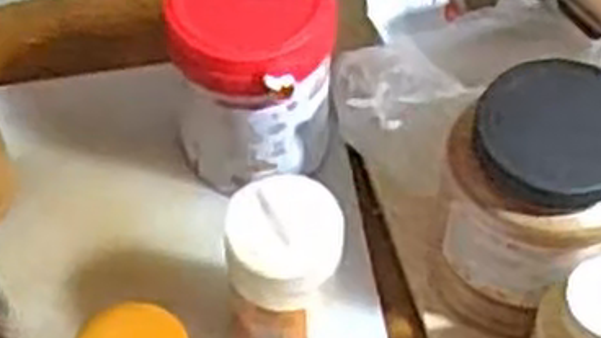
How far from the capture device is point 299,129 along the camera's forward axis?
0.745 meters

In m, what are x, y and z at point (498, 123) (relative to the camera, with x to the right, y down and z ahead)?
(0.102, -0.024, 0.634)

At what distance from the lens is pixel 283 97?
2.282 feet

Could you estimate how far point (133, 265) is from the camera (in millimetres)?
764

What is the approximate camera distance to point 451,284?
0.736 meters

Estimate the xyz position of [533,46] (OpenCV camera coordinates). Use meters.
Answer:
(0.136, -0.072, 0.721)

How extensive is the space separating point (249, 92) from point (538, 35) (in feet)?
0.577

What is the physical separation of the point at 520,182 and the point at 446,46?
12.9cm

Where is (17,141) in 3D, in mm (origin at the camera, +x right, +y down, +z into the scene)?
(-191, -19, 803)

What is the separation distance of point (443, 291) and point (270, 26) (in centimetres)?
19.3

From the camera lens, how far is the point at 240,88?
68.9cm

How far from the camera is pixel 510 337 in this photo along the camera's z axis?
71.0 cm

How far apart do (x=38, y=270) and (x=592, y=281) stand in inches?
13.33

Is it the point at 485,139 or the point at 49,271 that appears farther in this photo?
the point at 49,271

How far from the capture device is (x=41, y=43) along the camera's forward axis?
2.893 ft

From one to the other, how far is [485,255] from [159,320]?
0.611 ft

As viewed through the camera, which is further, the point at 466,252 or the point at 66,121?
the point at 66,121

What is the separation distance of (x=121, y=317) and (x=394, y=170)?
0.214 metres

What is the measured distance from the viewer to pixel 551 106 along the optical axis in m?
0.640

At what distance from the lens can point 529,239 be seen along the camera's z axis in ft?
2.088
